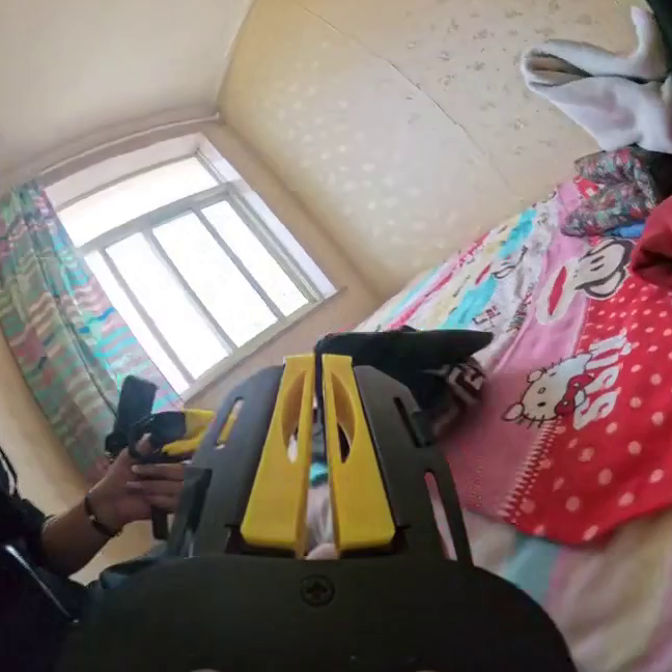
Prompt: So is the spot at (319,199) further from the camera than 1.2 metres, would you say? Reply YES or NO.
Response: YES.

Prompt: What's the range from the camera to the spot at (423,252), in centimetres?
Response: About 202.5 centimetres.

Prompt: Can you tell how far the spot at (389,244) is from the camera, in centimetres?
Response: About 219.3 centimetres.

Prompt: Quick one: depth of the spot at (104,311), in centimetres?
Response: About 141.6 centimetres.

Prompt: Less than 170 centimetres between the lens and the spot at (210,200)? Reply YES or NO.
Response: NO.

